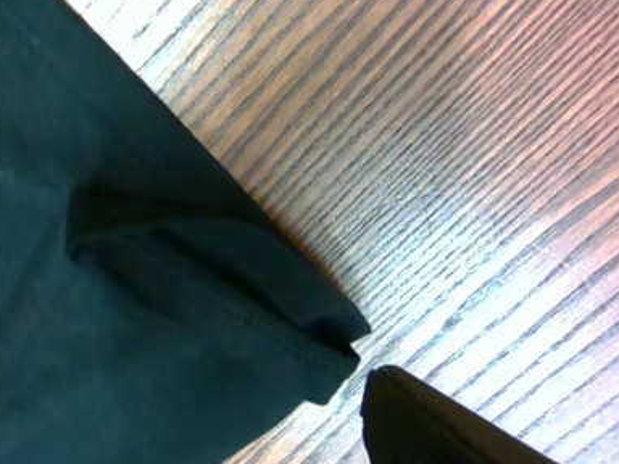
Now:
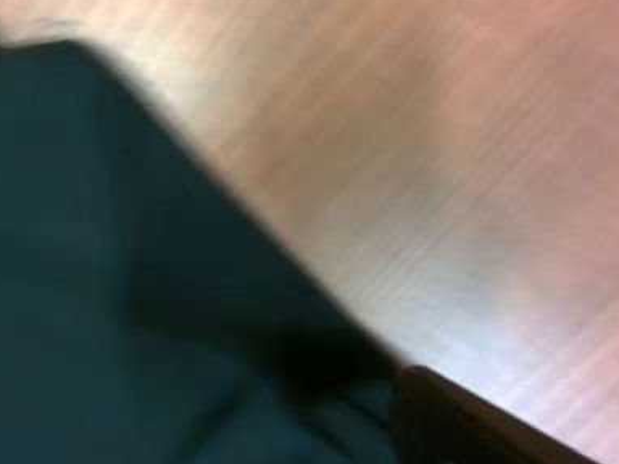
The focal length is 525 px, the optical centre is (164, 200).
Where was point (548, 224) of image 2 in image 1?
out of view
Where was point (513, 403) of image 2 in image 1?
[559, 229]
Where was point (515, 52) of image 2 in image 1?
out of view
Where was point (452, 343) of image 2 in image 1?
[490, 150]
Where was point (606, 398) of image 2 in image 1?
out of view
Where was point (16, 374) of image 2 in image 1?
out of view
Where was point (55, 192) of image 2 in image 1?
out of view
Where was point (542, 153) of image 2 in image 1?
out of view
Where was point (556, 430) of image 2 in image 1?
[609, 264]
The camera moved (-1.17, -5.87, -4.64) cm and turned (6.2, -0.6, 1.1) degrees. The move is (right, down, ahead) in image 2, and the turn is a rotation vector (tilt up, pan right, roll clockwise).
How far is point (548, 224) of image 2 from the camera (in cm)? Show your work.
In image 1: out of view, so can't triangulate
Estimated depth ≈ 19.9 cm
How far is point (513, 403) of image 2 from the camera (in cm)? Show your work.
In image 1: (559, 229)
Lens distortion: small
With the camera's turn undone = (559, 229) rotated by (-6.2, 0.6, -1.1) degrees = (573, 279)
Shift in y = 279 - 403 = -124 px
Pixels from centre = 279 - 200 = 79 px
Depth = (focal length · move down - pixels from centre · move ahead) / shift = (525 · (-5.87) - 79 · (-4.64)) / (-124) = (-3081.75 - (-366.56)) / (-124) = -2715.19 / (-124) = 21.9 cm
